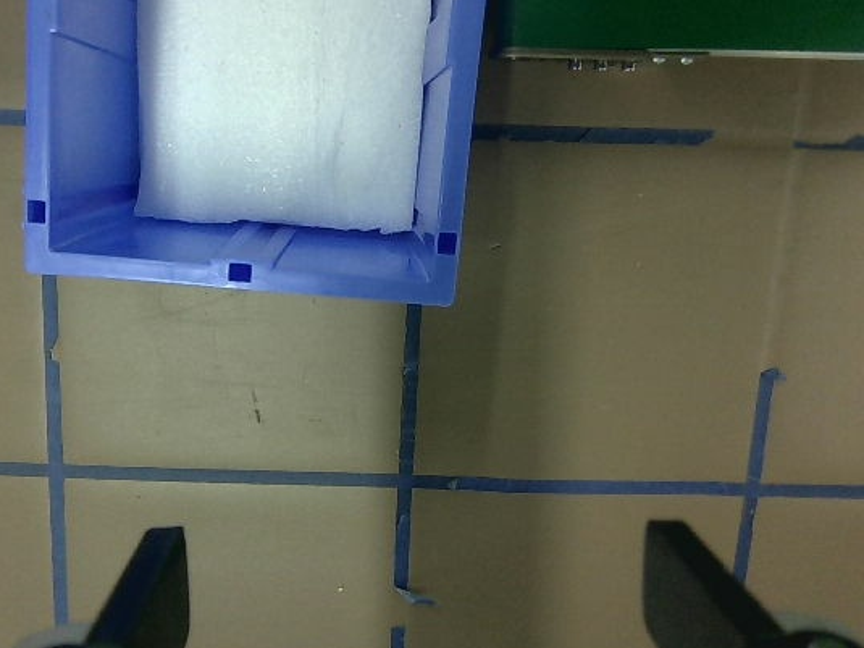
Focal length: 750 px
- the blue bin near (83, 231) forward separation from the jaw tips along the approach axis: 23 cm
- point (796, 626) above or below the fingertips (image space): below
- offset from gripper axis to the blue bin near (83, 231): 15 cm left, then 5 cm up
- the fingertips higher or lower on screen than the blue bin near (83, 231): lower
